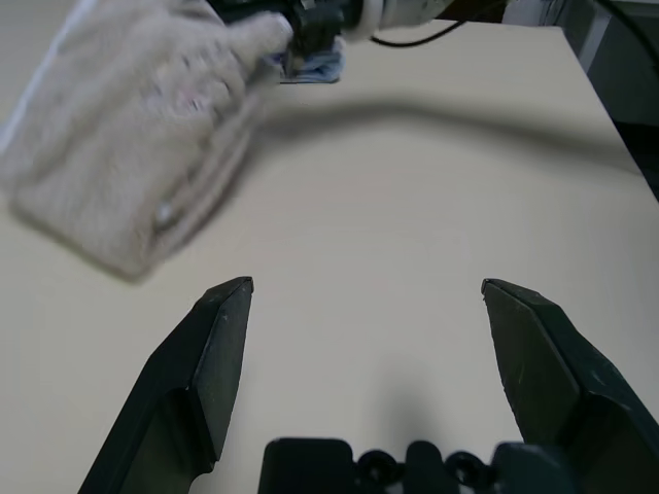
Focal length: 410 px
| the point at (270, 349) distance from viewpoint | 0.186 meters |
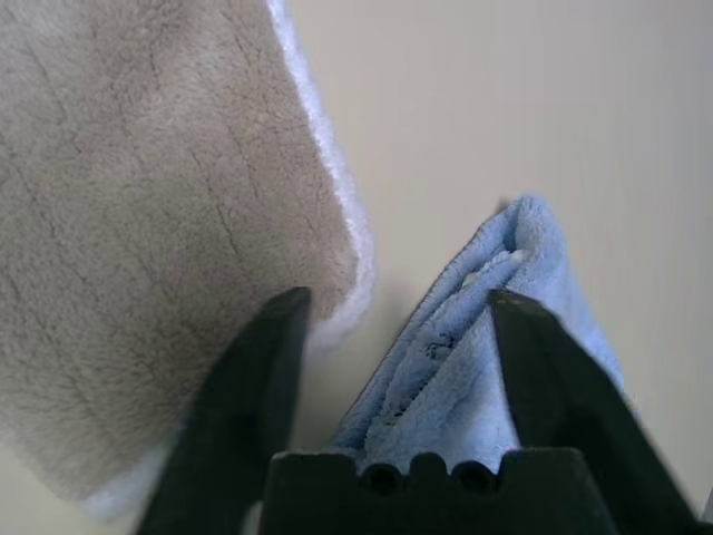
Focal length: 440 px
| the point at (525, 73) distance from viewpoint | 0.255 meters |
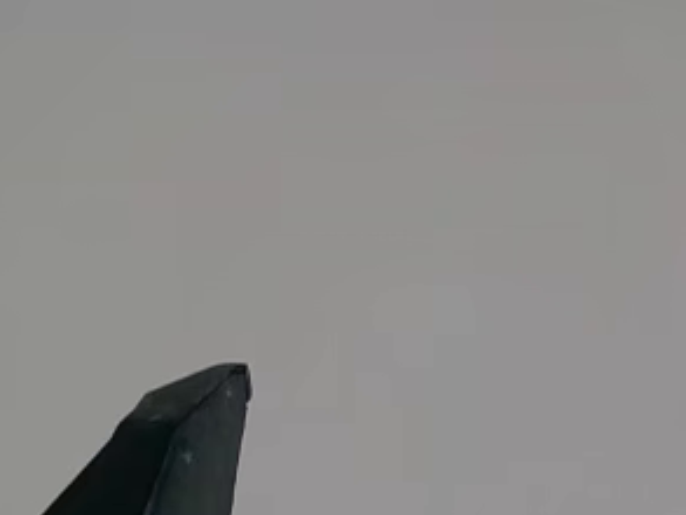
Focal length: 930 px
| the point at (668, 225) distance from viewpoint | 0.263 meters |
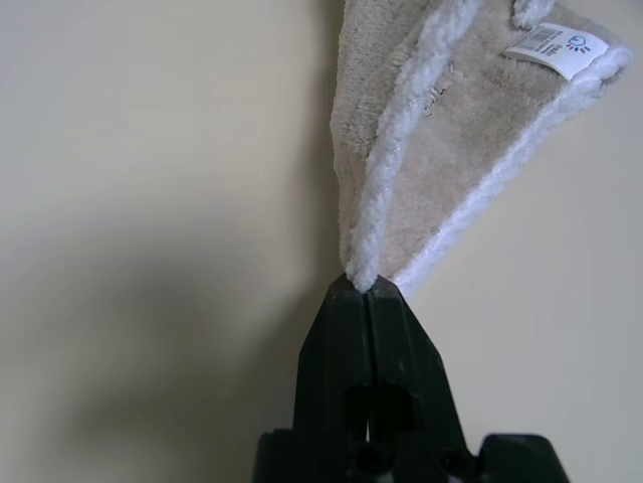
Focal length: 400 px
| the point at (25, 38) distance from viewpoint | 0.164 meters |
